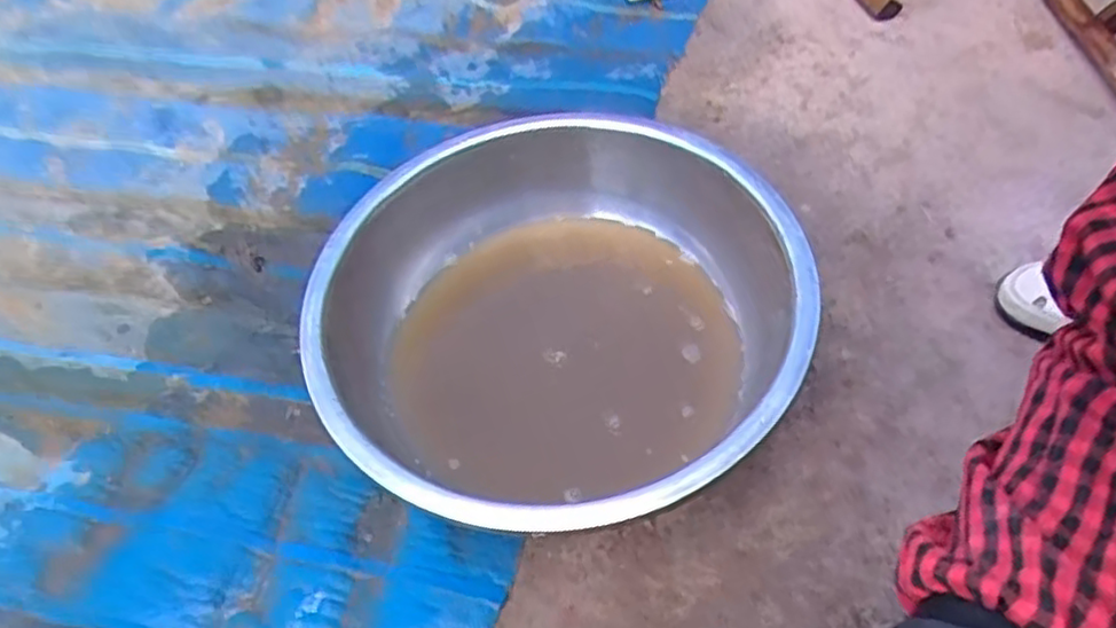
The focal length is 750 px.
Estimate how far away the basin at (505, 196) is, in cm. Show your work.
Opposite edges: (300, 321), (819, 321)
Physical size ≈ 43.4 cm
Apparent size = 819 − 300 = 519 px
Distance from the camera = focal length × physical size / apparent size = 750 × 43.4 / 519 = 62.7 cm
